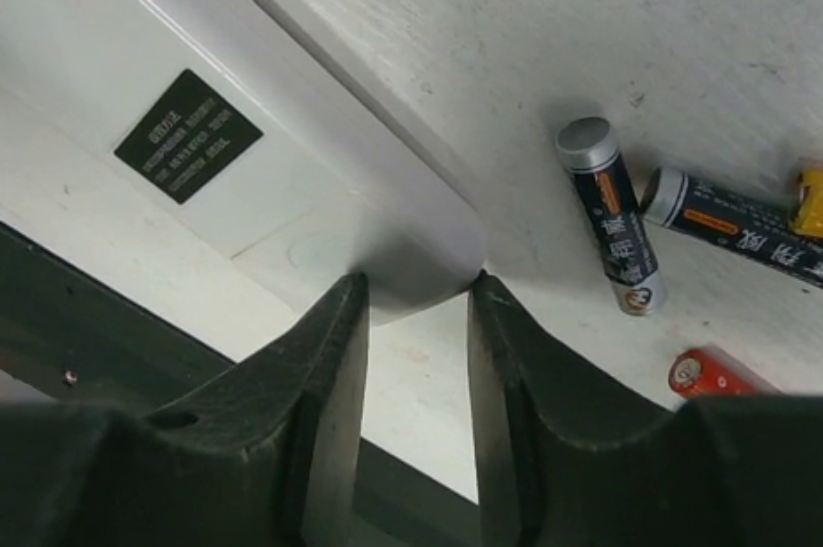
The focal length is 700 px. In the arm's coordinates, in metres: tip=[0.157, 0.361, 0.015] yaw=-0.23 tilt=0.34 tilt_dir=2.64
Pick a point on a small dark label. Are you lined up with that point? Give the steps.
Small dark label: pixel (189, 137)
Where the gripper would land: (414, 284)
Gap right in the image ~ -0.041 m
Gap up in the image ~ 0.036 m
Image right, in the arm's axes = (cos(yaw), sin(yaw)) = (cos(-0.23), sin(-0.23)) = (0.974, -0.228)
Image up, in the arm's axes = (-sin(yaw), cos(yaw)) = (0.228, 0.974)
Move = gap right * image right + gap up * image up = -0.041 * (0.974, -0.228) + 0.036 * (0.228, 0.974) = (-0.032, 0.044) m
Goal = tip + move = (0.157, 0.361) + (-0.032, 0.044) = (0.125, 0.405) m
Distance to move = sqrt((-0.032)**2 + 0.044**2) = 0.054 m
Lined up (within 0.02 m)? 0.054 >= 0.02, so no
